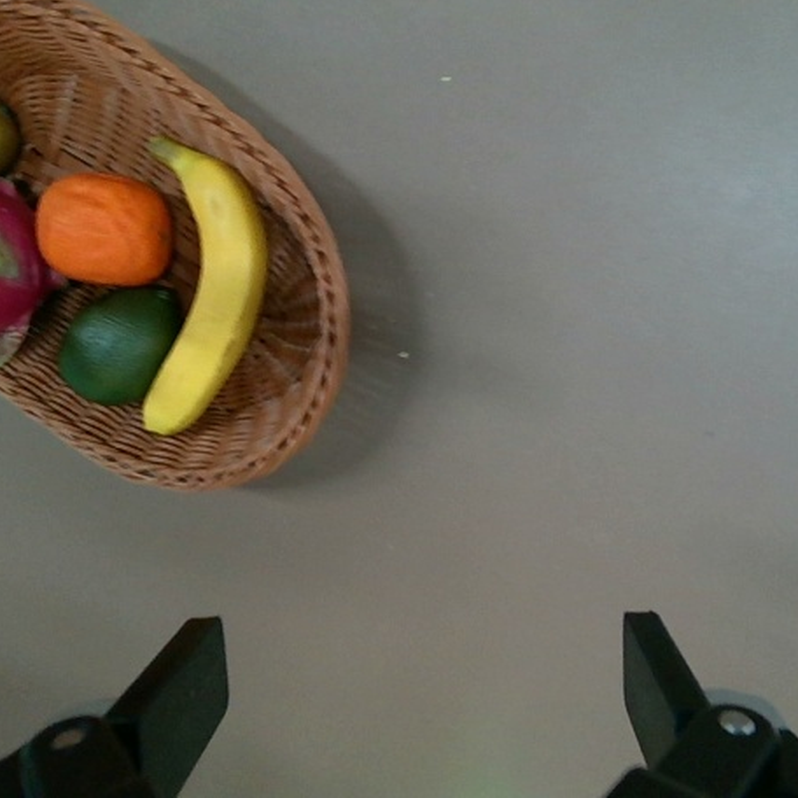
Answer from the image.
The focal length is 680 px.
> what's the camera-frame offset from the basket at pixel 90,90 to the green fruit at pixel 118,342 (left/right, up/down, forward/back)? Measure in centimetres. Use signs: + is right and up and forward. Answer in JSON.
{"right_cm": 2.8, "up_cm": -16.5, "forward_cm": -1.7}
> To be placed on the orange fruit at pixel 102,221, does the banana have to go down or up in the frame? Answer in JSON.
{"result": "up"}
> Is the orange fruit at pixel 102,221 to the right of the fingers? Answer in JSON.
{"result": false}
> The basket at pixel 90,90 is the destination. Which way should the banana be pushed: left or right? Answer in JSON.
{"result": "left"}
